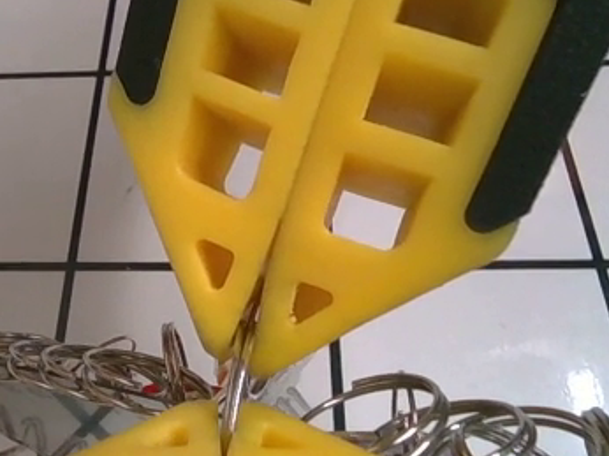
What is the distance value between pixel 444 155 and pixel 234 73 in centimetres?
3.2

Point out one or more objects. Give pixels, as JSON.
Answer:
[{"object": "keyring", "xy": [234, 379]}]

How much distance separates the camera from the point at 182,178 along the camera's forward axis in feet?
0.286

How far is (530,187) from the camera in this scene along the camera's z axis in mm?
80

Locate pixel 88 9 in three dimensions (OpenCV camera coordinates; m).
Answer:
(-0.108, -0.110, 0.335)

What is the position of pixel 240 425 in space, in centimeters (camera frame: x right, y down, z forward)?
(-0.8, 2.4, 8.5)

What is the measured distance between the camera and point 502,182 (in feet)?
0.264

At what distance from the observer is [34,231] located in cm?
27.2

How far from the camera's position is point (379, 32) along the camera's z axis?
0.078 meters

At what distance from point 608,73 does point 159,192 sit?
28.8 cm

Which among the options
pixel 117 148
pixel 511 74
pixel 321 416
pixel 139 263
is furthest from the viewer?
pixel 117 148

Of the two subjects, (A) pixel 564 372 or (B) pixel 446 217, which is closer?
(B) pixel 446 217

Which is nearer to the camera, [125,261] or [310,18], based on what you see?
[310,18]

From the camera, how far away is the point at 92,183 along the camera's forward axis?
284 mm

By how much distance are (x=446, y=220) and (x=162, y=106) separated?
37mm

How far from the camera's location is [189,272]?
0.090 metres

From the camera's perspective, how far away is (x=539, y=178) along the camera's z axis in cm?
8.0
